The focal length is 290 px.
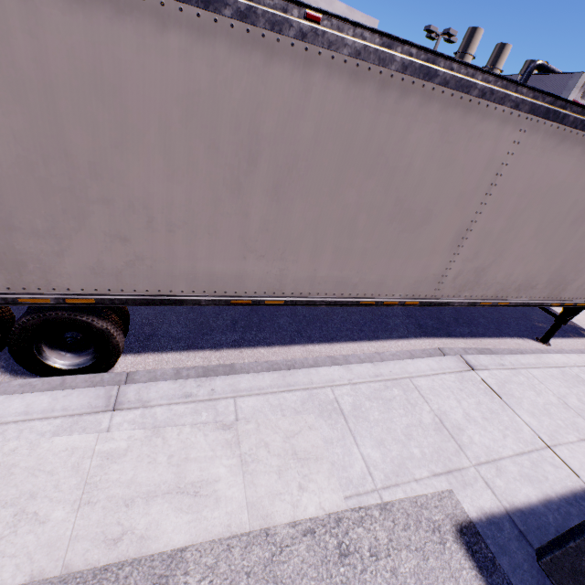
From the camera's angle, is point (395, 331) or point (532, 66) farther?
point (532, 66)

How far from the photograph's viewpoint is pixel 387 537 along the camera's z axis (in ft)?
8.12

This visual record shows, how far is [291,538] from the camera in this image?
229cm

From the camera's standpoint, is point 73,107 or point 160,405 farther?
point 160,405

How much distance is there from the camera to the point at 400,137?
9.89 feet

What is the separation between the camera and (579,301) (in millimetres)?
5766

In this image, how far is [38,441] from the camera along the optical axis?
249 centimetres

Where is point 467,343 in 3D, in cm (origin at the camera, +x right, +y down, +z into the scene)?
(352, 102, 589)

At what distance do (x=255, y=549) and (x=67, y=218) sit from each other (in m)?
3.14

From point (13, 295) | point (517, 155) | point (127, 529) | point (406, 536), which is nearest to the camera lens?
point (127, 529)

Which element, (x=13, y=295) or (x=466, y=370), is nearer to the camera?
(x=13, y=295)

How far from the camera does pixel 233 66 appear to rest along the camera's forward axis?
91.9 inches

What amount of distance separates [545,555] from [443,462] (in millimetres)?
967

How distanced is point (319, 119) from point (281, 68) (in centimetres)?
51

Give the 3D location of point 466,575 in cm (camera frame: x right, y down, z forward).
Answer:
(143, 232, 239)

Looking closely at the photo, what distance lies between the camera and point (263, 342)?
4.73 meters

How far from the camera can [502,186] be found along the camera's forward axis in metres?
3.71

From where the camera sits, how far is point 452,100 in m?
2.94

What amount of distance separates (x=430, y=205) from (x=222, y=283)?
2.68 metres

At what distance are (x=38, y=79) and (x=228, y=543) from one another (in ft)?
11.9

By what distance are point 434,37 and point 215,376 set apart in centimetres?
2707

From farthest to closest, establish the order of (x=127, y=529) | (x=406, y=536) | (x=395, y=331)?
1. (x=395, y=331)
2. (x=406, y=536)
3. (x=127, y=529)

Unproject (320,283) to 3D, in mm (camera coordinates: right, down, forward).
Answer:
(362, -113, 3799)
